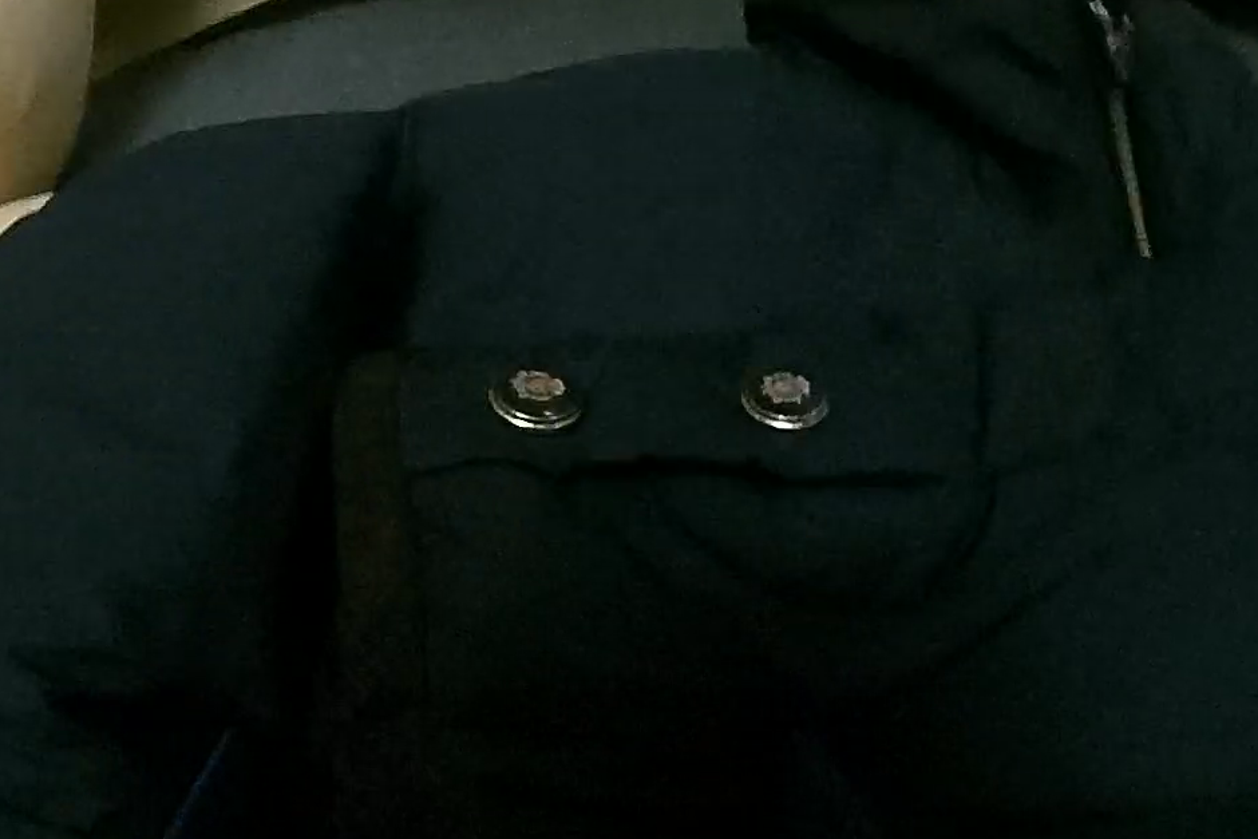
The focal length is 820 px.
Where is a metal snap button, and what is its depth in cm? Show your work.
Location: (531, 396)
Opposite edges: (490, 400), (578, 400)
Span in pixels = 578 - 490 = 88 px
Actual span: about 1.3 cm
Depth = focal length * actual span / span in pixels = 820 * 1.3 / 88 = 12.1 cm
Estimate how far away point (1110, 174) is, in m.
0.138
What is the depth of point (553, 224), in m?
0.162
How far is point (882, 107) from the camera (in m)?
0.167
